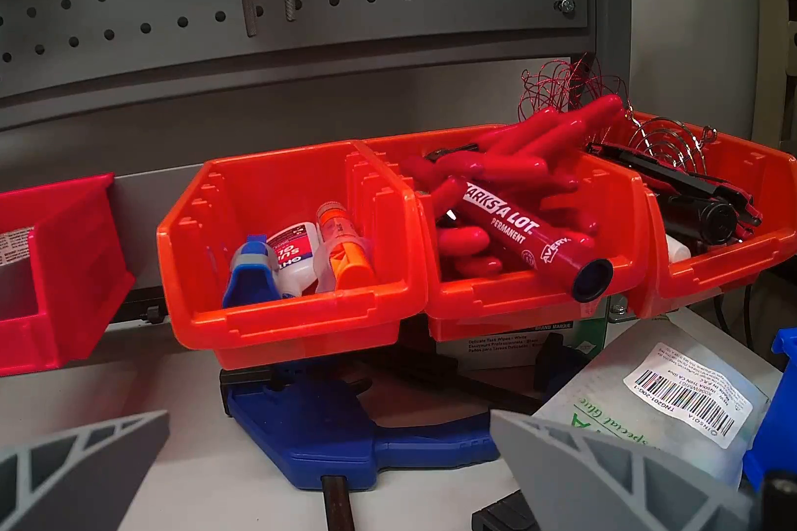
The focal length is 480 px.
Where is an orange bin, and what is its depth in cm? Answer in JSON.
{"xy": [243, 196], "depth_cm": 31.9}
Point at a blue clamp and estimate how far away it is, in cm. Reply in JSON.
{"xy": [313, 427], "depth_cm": 26.7}
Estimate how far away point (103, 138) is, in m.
0.44
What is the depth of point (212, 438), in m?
0.30
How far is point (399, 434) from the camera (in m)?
0.26
